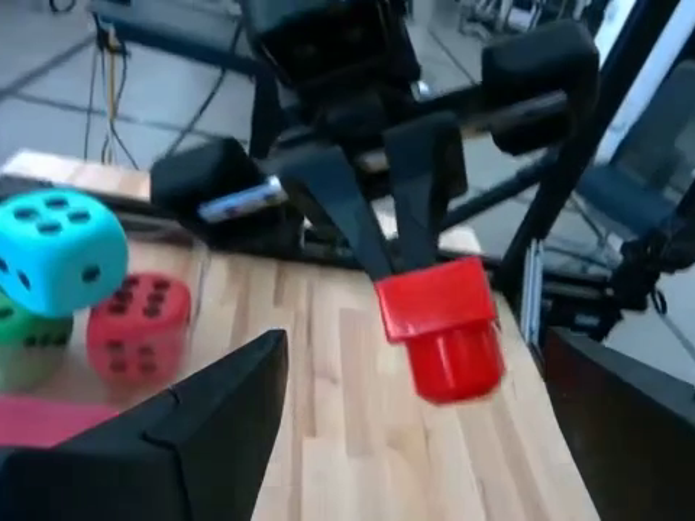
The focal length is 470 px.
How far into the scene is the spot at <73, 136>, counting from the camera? 102.8 inches
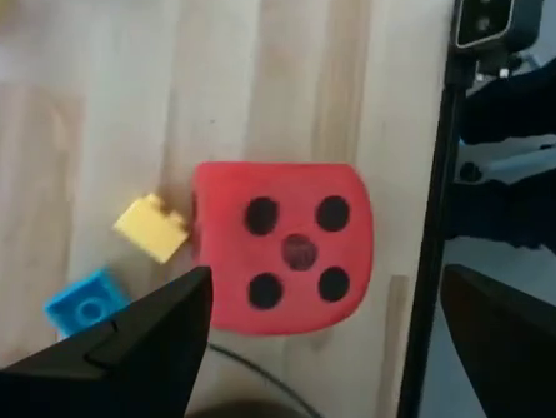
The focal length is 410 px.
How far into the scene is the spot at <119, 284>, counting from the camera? 9.2 inches
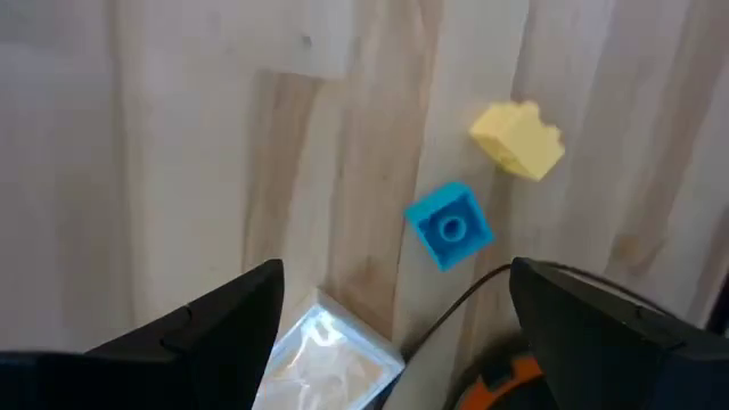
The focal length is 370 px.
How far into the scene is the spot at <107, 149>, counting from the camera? 6.5 inches
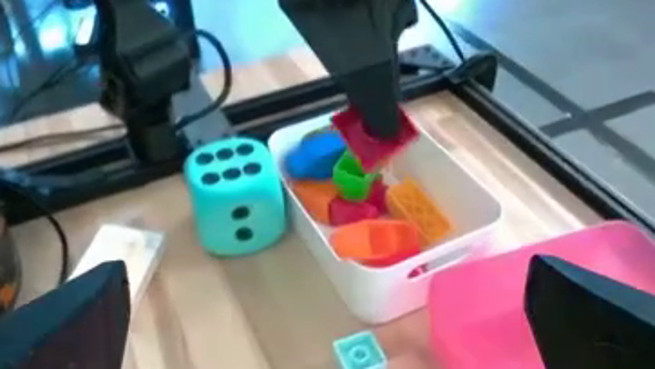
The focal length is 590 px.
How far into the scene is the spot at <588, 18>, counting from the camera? 109.5 inches
